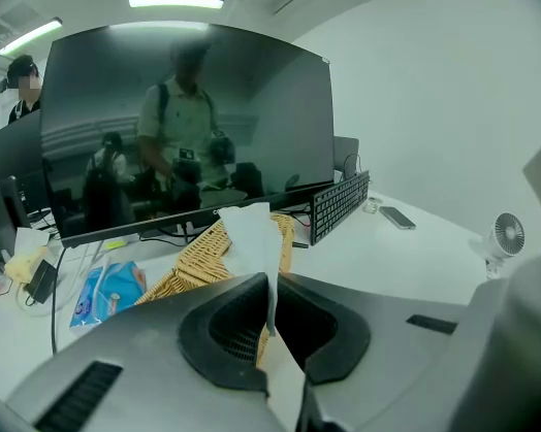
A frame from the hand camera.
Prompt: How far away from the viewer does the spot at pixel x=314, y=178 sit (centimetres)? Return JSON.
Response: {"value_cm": 37.3}

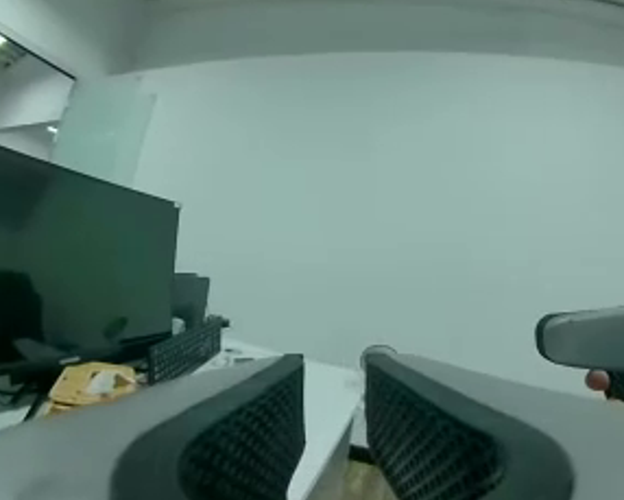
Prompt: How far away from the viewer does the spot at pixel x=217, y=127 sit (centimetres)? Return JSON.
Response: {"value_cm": 222.5}

